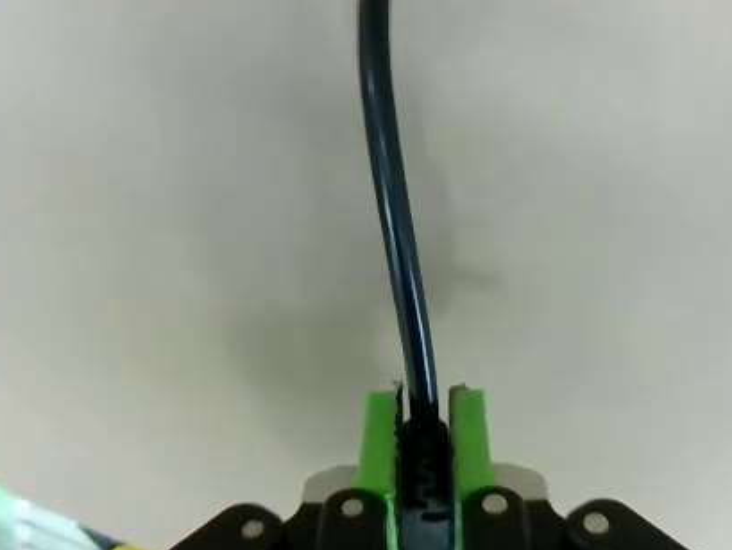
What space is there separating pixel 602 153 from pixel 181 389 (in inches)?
6.62

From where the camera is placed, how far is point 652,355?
218 millimetres

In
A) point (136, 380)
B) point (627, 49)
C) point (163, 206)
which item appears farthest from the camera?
point (136, 380)

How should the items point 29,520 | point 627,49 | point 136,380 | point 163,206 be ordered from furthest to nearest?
point 29,520
point 136,380
point 163,206
point 627,49

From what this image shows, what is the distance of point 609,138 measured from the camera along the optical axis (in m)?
0.19

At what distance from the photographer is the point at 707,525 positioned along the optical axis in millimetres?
248

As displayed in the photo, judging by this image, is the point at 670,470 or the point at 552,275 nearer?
the point at 552,275

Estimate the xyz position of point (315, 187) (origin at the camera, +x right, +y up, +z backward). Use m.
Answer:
(-0.016, 0.027, -0.202)

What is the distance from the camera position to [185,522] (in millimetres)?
256

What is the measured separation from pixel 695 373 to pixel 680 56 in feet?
0.38

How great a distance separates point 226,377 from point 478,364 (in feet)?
0.29

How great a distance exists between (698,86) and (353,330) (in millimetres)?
140

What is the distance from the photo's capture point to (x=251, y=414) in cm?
23.4

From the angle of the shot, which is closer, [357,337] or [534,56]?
[534,56]

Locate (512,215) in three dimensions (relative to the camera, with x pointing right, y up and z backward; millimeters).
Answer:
(47, 19, -202)

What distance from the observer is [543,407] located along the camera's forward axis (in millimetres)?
228

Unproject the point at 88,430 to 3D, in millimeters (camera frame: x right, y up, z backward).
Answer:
(-112, -63, -242)

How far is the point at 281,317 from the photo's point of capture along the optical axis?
0.22 metres

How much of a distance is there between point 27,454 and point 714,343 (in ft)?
0.93

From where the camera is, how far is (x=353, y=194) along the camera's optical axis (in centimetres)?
20.3

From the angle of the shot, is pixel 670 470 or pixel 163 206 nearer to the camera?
pixel 163 206

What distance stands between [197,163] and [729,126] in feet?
0.57

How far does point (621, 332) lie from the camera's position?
215 millimetres
